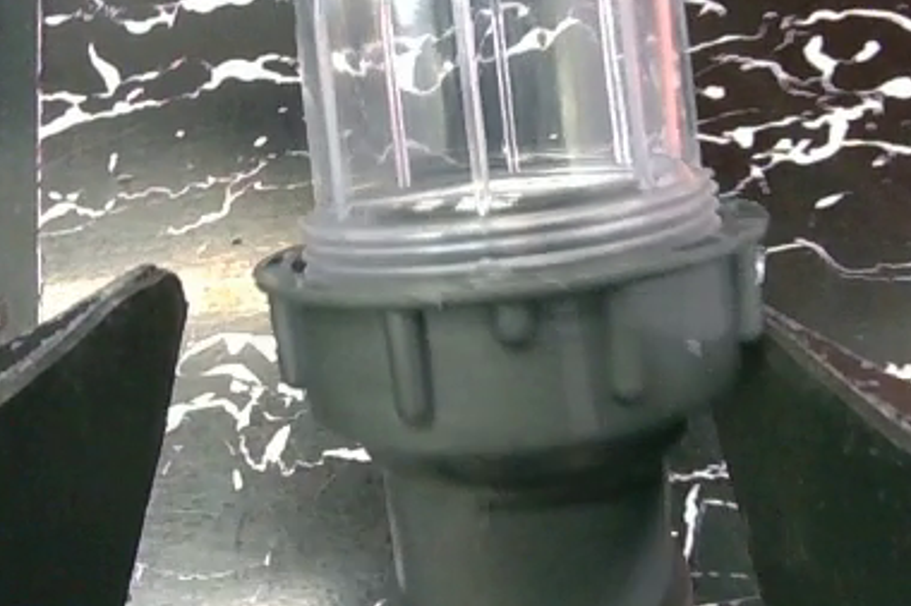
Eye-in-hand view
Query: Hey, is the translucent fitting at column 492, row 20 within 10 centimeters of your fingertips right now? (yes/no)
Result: yes
